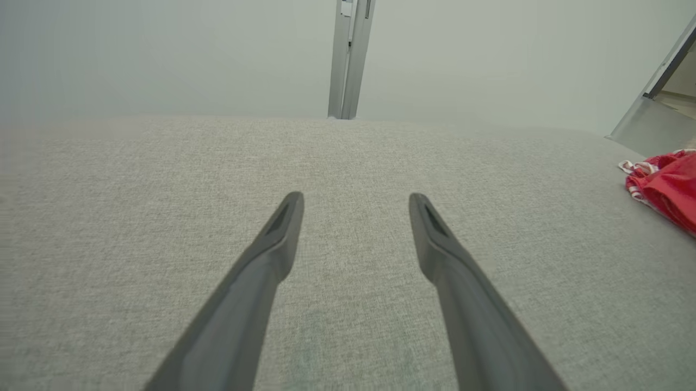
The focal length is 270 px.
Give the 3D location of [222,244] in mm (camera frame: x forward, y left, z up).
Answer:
(175, 83, -38)

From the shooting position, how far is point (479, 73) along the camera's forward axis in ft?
2.247

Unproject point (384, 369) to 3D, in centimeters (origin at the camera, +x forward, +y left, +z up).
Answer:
(13.4, -1.8, -9.4)

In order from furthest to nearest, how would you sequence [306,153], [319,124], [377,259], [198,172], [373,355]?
[319,124] → [306,153] → [198,172] → [377,259] → [373,355]

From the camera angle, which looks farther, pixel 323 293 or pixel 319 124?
pixel 319 124

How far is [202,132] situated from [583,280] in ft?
1.244

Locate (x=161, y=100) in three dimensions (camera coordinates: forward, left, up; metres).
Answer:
(0.576, 0.414, 0.193)

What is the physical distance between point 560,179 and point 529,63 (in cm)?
55.7

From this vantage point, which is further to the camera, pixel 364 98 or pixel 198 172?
pixel 364 98

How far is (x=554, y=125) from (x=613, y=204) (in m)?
0.720

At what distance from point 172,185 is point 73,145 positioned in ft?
0.437

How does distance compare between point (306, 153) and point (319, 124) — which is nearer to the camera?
point (306, 153)

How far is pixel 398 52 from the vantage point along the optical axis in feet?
2.015

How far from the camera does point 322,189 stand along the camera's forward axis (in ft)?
0.763

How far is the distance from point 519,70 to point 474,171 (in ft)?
1.981

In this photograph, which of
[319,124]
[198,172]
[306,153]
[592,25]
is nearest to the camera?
[198,172]

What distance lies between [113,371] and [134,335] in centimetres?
1.7

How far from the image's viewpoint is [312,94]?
63.7 centimetres

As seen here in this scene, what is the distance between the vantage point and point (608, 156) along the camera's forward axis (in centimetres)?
41.0

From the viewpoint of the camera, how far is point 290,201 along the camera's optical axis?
3.75 inches

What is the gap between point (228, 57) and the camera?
1.810ft

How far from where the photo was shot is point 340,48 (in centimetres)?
58.5

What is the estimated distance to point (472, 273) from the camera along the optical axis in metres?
0.069
